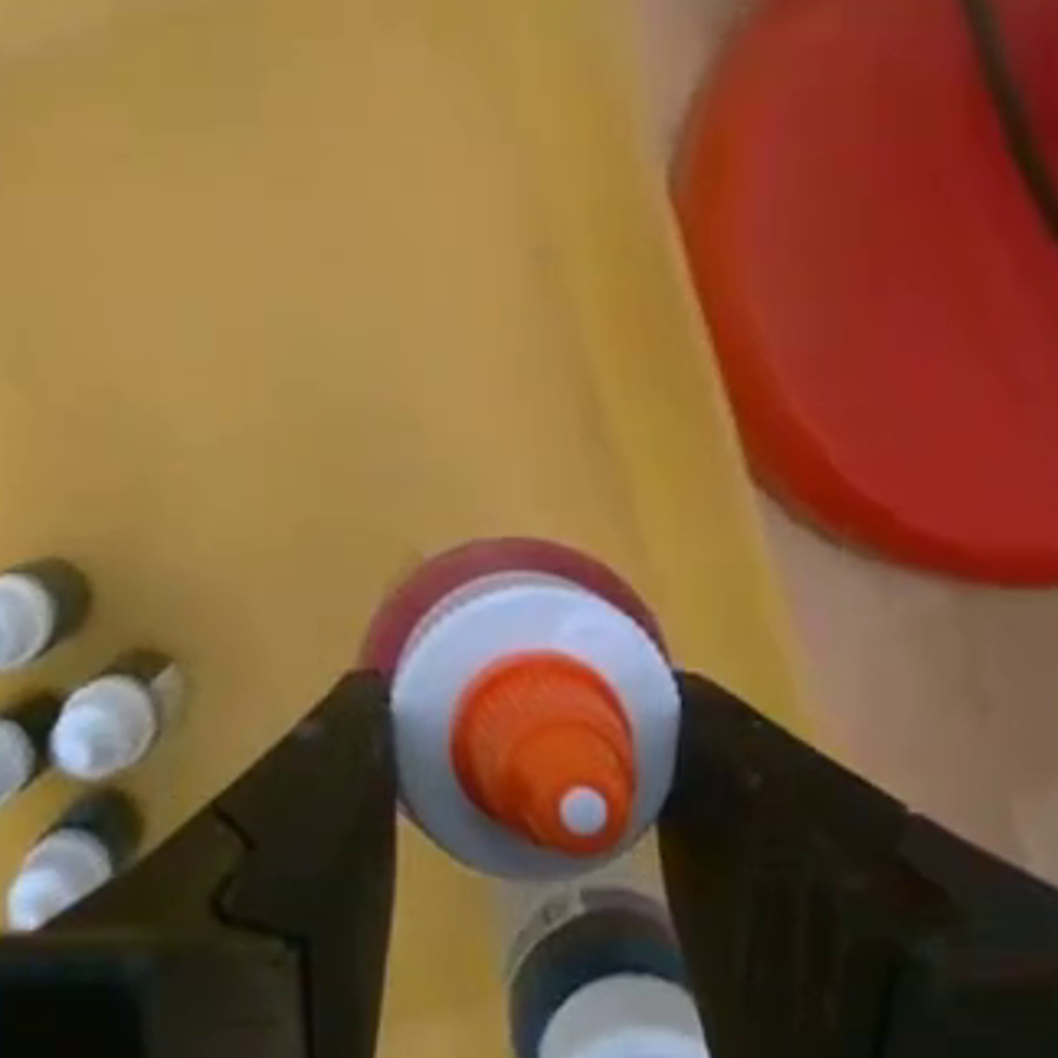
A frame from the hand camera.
Query: After a horizontal flip of the picture, which one should I tell a viewer is the rightmost, the orange cap seen at (542, 735) or the small bottle seen at (18, 610)?
(A) the orange cap
(B) the small bottle
Result: (B) the small bottle
Query: Which should a helper touch first if told to work through the objects from left to right in this photo, the small bottle seen at (18, 610) or the orange cap seen at (542, 735)?
(A) the orange cap
(B) the small bottle
Result: (B) the small bottle
Query: Would the lens need a longer focus distance for the orange cap seen at (542, 735) than for the small bottle seen at (18, 610)?
(A) yes
(B) no
Result: (B) no
Query: Assuming the small bottle seen at (18, 610) and the orange cap seen at (542, 735) were identical in real size, which would cover more pixels, the small bottle seen at (18, 610) or the orange cap seen at (542, 735)?
(A) the orange cap
(B) the small bottle
Result: (A) the orange cap
